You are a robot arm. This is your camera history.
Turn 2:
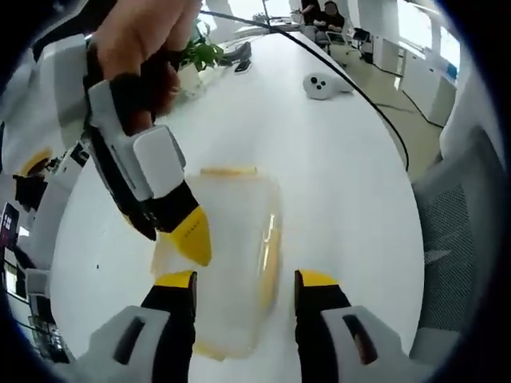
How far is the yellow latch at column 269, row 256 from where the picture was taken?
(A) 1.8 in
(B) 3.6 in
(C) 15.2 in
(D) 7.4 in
D
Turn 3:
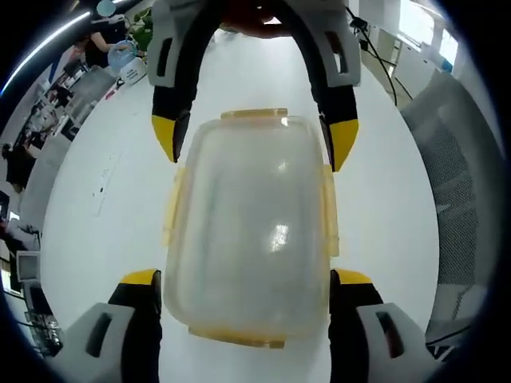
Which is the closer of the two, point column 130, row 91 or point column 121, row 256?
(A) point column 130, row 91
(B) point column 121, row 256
B
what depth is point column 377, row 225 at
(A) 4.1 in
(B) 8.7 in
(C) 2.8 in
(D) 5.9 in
D
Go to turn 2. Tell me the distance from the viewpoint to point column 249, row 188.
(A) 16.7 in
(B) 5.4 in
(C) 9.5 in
C
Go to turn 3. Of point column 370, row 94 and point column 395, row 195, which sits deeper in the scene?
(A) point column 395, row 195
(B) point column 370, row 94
B
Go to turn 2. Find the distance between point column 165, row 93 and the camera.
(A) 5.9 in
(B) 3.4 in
B
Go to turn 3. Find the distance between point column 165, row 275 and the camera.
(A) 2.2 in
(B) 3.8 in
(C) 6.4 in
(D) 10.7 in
C
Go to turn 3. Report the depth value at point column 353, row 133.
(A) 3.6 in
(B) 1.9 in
A
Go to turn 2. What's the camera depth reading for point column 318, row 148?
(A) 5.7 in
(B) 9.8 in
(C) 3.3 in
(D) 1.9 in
B
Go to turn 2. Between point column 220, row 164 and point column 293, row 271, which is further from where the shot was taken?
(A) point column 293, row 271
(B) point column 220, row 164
B
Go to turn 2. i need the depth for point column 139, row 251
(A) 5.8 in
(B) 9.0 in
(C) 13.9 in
B
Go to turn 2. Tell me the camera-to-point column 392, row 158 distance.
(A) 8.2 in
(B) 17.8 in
A
